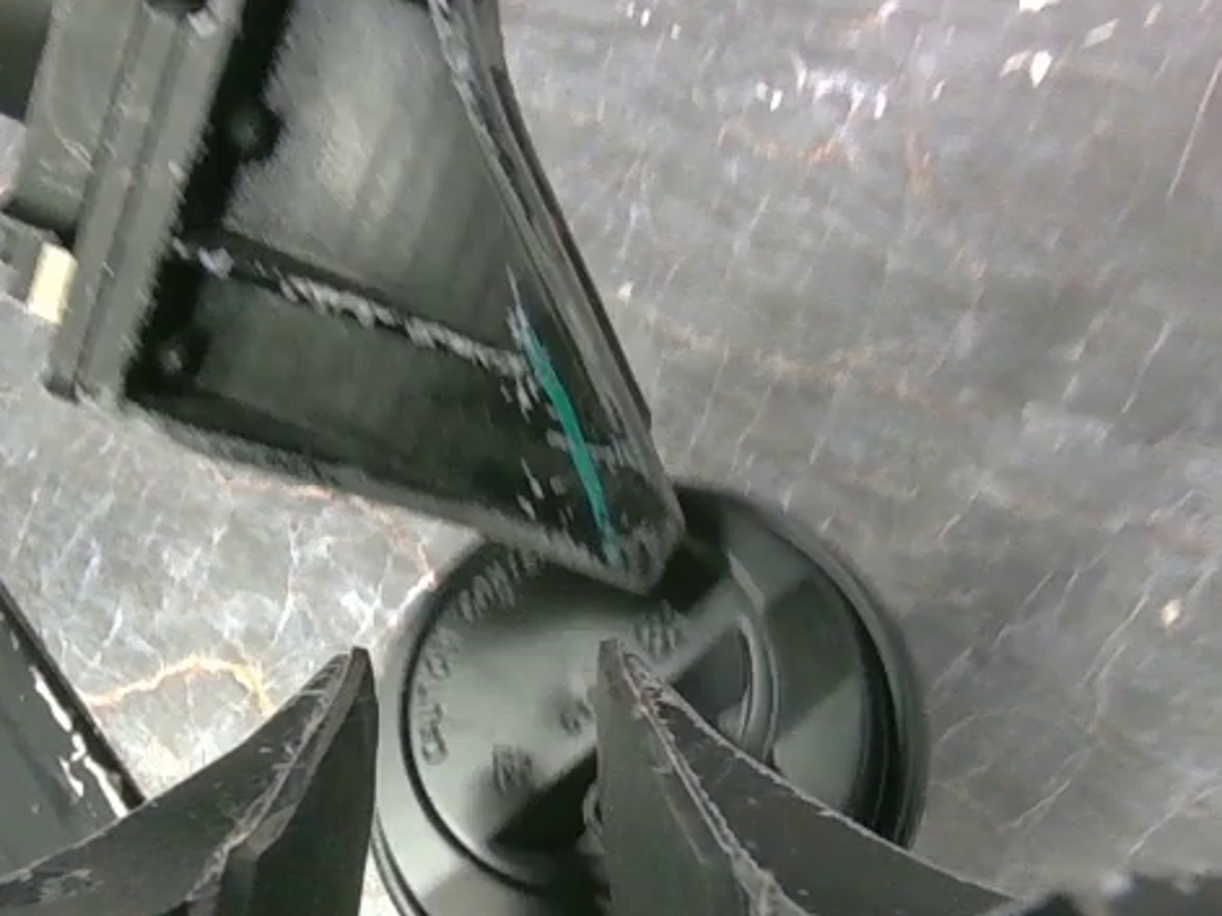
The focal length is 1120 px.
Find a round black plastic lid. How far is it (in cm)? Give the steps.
Position in the image: (764, 626)
Edge pixels: (389, 894), (863, 581)
Size in pixels = sqrt((863 - 389)^2 + (894 - 581)^2) = 568 px
True size: about 8.9 cm
Depth = focal length * true size / size in pixels = 1120 * 8.9 / 568 = 17.5 cm
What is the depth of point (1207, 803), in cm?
23.9
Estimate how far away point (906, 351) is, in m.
0.297
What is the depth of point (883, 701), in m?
0.166
